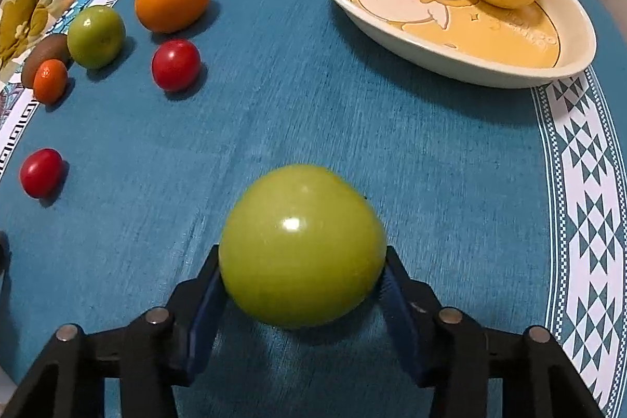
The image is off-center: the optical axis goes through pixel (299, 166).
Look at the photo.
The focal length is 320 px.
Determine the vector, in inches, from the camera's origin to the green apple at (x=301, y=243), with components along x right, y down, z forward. (0.0, 0.7, 3.2)
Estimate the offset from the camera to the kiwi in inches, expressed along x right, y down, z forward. (-9.0, -4.6, 8.3)
